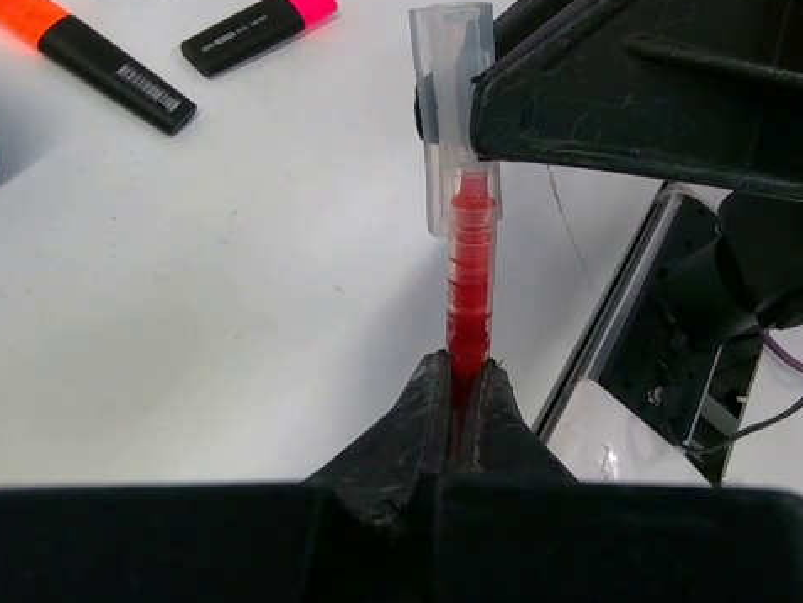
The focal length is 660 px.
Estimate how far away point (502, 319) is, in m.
0.406
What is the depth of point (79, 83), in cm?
33.8
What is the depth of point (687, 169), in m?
0.134
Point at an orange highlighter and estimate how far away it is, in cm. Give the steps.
Position in the image: (12, 2)
Edges: (74, 74), (100, 35)
Apparent span = sqrt((100 - 74)^2 + (74 - 35)^2) = 47 px
Physical span: about 2.5 cm
Distance = focal length * physical span / apparent span = 660 * 2.5 / 47 = 35.1 cm
